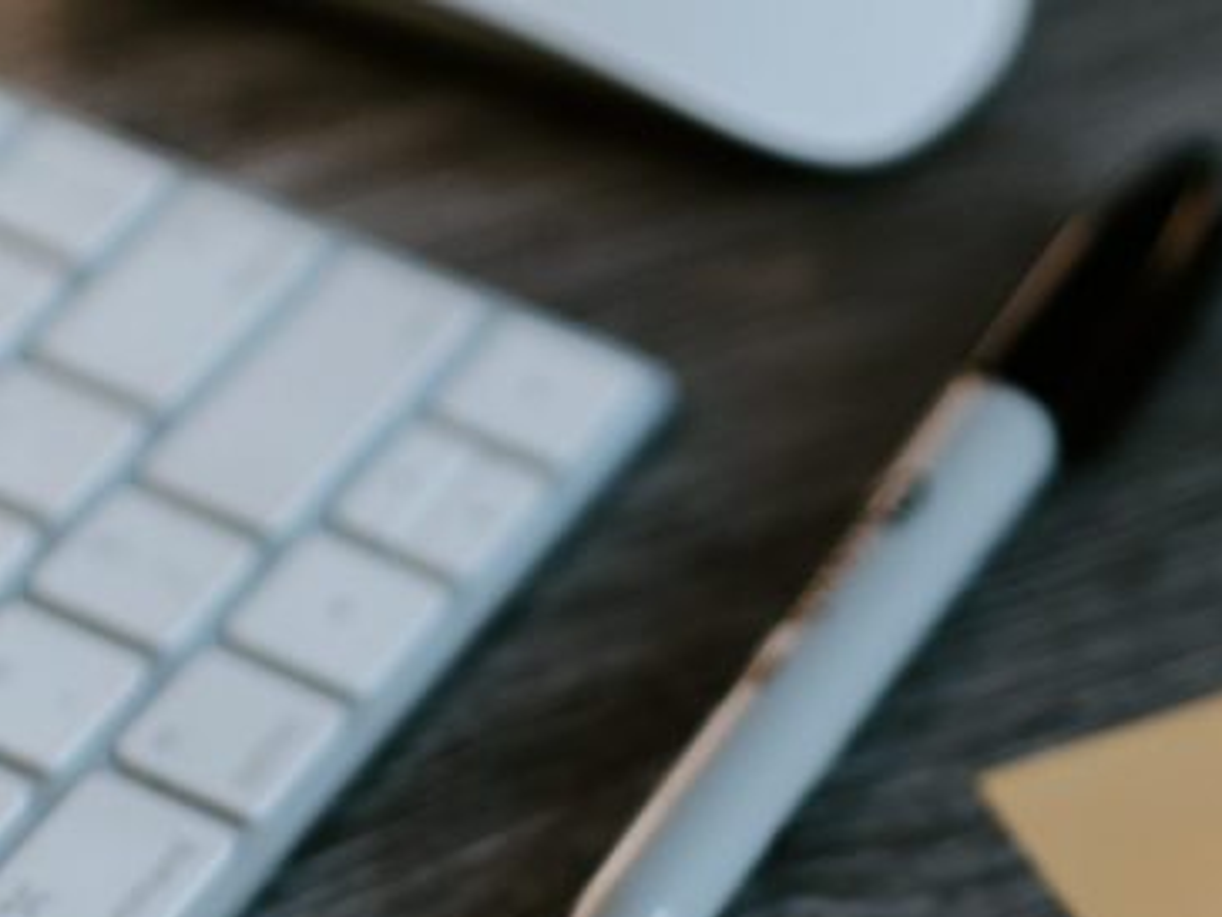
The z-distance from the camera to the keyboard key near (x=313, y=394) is 0.48m.
